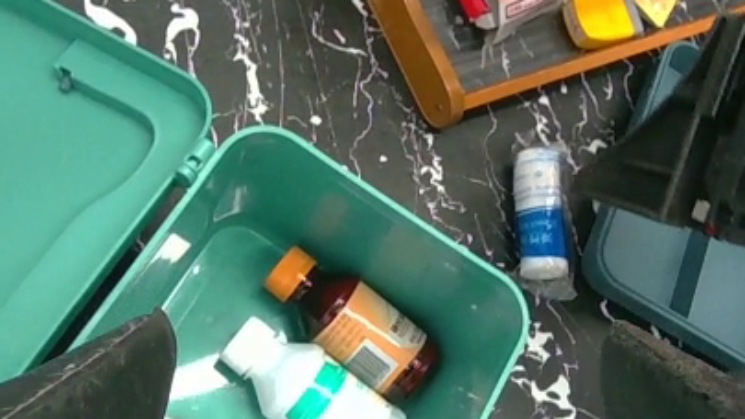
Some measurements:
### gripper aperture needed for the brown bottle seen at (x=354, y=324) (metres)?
0.041 metres or so.

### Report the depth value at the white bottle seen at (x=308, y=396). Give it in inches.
14.2 inches from the camera.

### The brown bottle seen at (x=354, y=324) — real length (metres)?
About 0.098 metres, I think.

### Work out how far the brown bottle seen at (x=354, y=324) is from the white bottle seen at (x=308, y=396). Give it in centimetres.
The distance is about 4.4 centimetres.

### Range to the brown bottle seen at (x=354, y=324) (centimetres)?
Its depth is about 37.8 centimetres.

